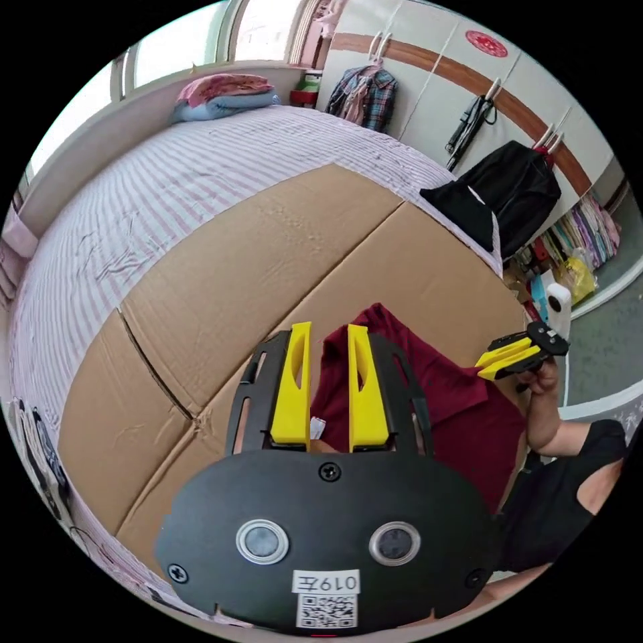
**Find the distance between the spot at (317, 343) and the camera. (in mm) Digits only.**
404

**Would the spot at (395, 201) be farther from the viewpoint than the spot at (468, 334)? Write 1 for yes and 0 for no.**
1

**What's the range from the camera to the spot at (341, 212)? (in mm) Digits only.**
564

